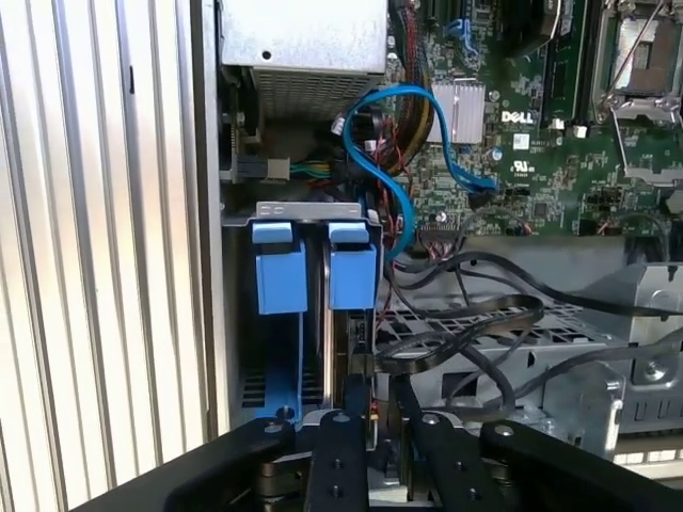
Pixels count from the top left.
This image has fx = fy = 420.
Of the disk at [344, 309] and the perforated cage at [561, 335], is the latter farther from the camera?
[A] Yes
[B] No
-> A
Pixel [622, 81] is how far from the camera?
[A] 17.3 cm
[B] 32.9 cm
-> B
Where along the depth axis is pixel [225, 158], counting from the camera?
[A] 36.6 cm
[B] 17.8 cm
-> B
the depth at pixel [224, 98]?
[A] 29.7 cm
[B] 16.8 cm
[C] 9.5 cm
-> B
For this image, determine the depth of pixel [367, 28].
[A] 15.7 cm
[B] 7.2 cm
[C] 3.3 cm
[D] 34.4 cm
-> A
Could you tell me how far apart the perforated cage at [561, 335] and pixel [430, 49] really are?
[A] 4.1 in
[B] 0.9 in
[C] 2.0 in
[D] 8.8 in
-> D
